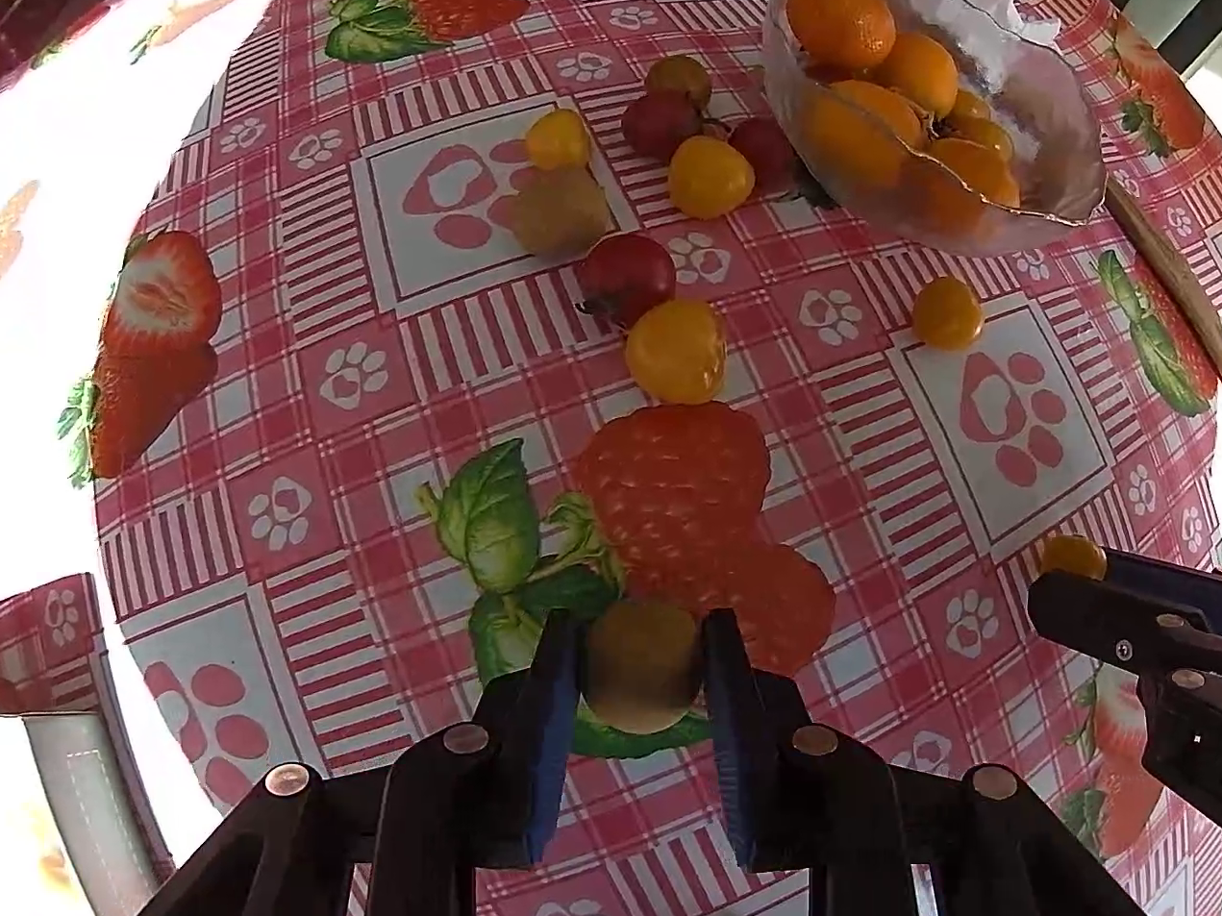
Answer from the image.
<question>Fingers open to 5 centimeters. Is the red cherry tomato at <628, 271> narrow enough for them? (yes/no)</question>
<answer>yes</answer>
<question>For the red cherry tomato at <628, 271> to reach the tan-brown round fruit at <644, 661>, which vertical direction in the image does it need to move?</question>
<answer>down</answer>
